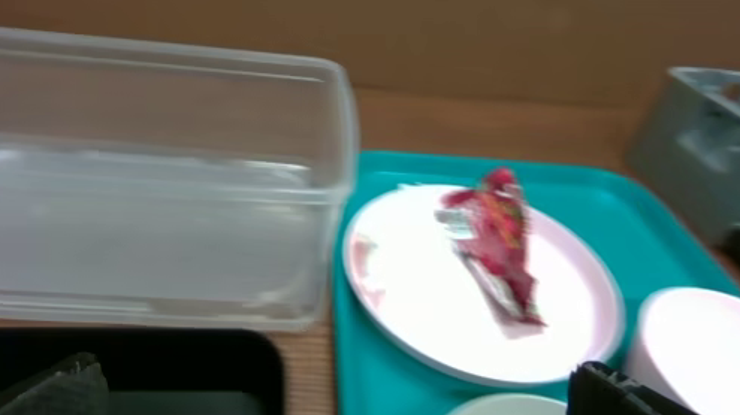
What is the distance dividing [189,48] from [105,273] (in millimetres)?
188

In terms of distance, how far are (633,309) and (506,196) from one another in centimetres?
12.1

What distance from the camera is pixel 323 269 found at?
291 millimetres

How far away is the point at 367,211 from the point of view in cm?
36.5

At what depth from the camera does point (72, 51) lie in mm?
353

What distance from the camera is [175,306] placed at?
0.940 feet

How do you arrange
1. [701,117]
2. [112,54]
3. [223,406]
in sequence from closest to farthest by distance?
[223,406], [112,54], [701,117]

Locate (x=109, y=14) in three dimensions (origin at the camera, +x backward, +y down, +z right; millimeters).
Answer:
(-535, -222, -298)

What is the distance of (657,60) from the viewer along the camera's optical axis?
64.2 centimetres

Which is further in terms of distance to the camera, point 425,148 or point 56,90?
point 425,148

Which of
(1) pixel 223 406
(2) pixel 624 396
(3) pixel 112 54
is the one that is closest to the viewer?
(2) pixel 624 396

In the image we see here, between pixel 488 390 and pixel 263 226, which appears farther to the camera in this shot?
pixel 488 390

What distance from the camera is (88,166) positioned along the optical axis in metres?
0.386

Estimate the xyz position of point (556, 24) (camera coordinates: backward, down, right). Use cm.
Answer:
(-59.7, -22.0, 22.4)

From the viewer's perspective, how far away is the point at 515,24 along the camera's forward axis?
1.938ft

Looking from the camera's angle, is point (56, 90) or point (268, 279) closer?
point (268, 279)

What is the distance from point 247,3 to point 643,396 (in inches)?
22.20

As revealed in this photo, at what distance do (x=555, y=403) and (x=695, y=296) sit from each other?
143 mm

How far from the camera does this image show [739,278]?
41.9 cm

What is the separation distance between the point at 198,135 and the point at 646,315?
1.153 ft

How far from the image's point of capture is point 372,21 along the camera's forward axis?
57.0 cm

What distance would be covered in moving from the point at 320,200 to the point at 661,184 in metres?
0.420

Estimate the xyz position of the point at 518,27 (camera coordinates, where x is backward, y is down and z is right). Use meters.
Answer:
(-0.594, -0.216, 0.176)
